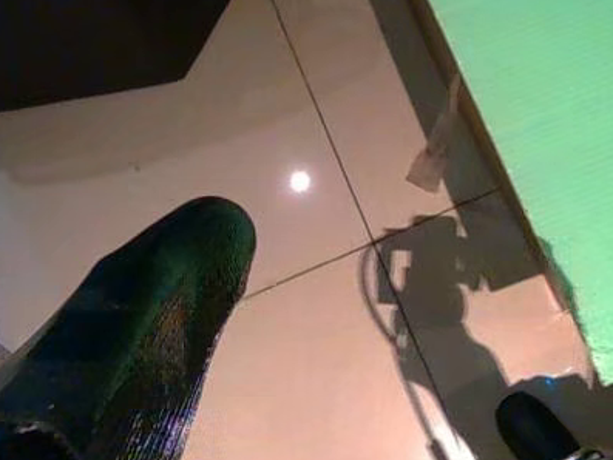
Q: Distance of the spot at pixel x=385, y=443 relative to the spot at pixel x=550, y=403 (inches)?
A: ~7.6 in
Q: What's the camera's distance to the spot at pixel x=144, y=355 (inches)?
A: About 2.8 in.
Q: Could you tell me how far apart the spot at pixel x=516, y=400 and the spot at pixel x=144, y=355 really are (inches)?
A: Around 27.7 in.
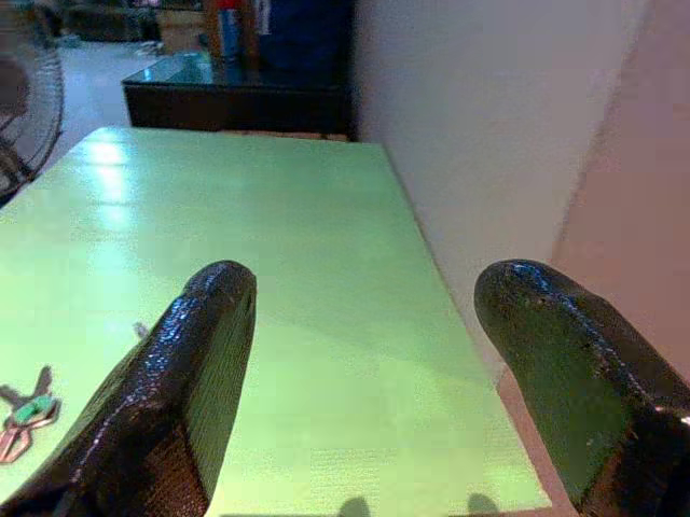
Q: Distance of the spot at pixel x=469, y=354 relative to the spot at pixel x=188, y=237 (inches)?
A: ~11.7 in
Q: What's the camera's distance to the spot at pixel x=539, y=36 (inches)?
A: About 10.3 in.
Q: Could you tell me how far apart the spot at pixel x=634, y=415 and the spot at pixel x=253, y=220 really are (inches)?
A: Around 18.0 in.
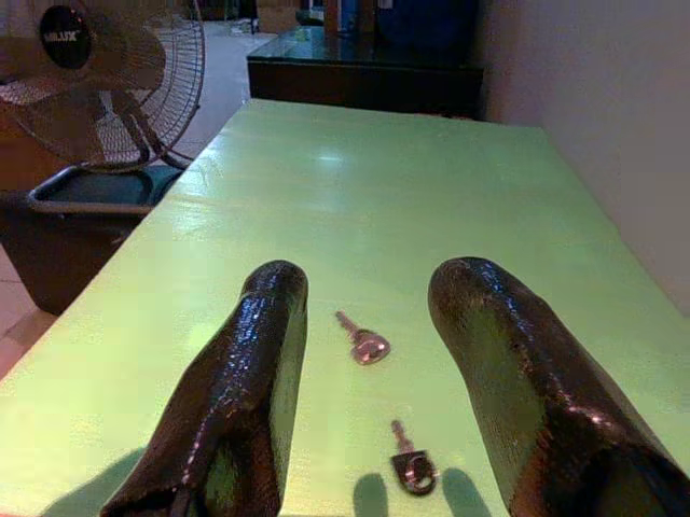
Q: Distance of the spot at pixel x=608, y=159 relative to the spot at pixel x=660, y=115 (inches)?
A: ~3.2 in
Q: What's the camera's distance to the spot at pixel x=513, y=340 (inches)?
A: About 2.8 in.
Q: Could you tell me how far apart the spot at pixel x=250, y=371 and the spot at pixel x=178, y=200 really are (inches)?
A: Around 16.1 in.
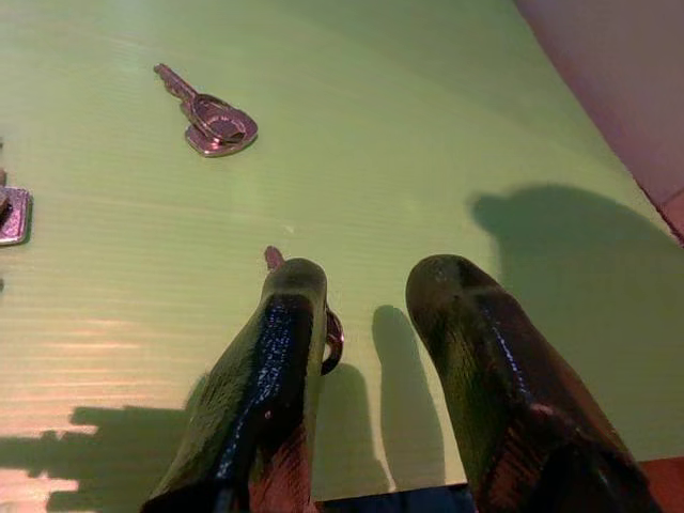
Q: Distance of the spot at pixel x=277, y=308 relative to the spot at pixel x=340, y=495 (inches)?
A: ~2.7 in
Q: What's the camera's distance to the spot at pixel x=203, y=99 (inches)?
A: About 7.4 in.
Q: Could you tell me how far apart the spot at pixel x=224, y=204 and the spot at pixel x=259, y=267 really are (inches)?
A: Around 1.2 in.
